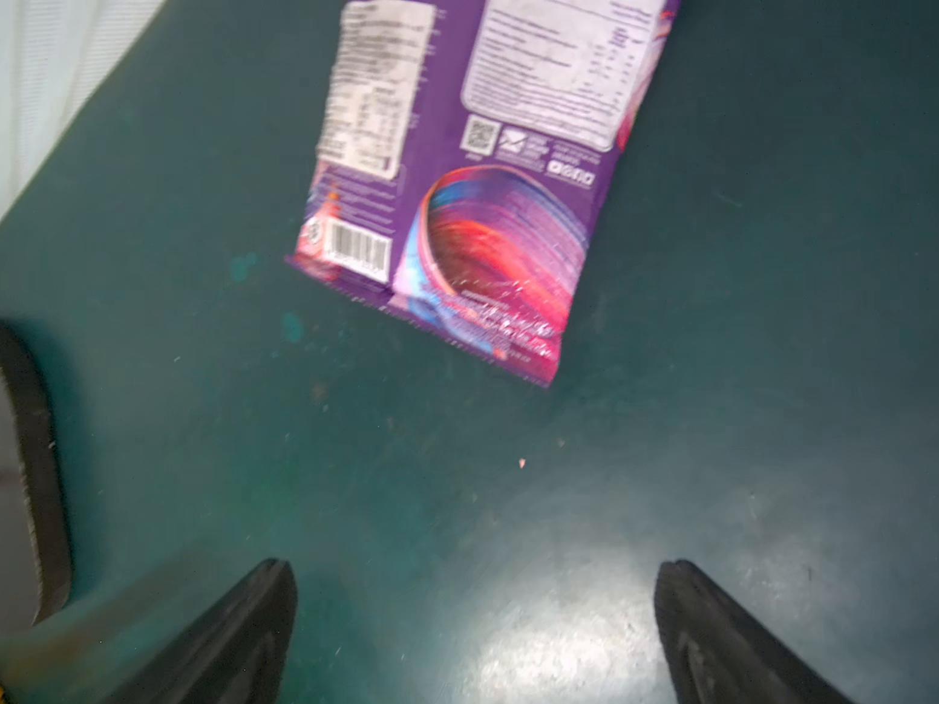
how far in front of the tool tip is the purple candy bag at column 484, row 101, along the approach around 0.114 metres
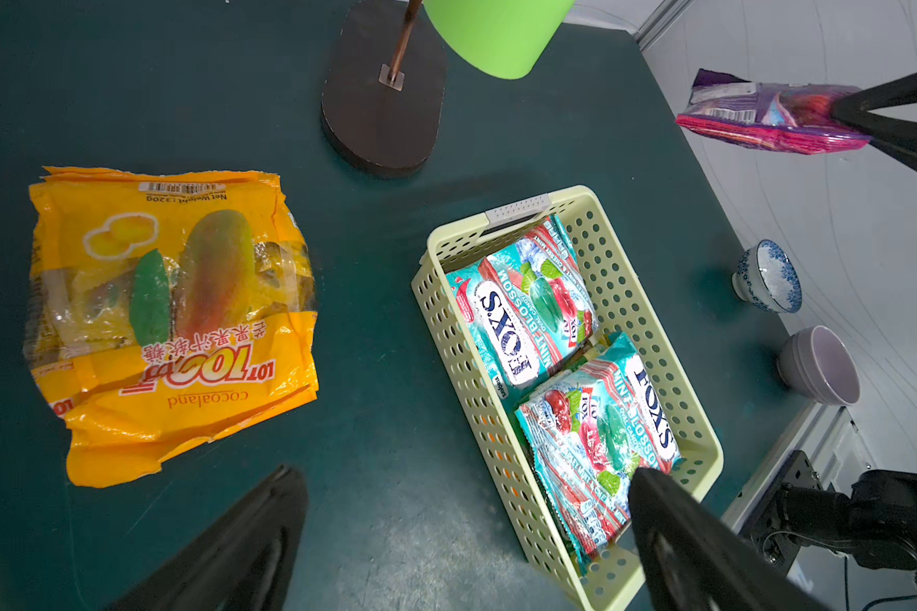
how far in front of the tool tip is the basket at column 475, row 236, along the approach around 0.235 metres
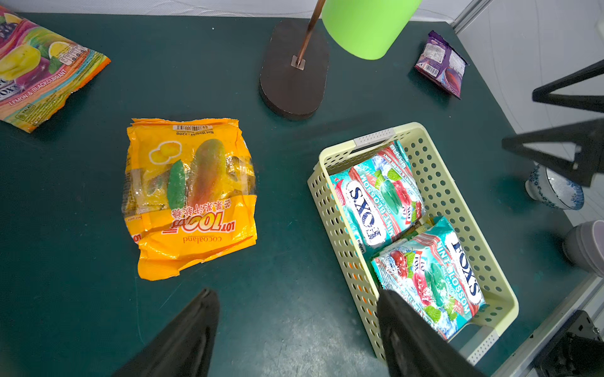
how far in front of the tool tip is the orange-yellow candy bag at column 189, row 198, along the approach around 0.155 metres
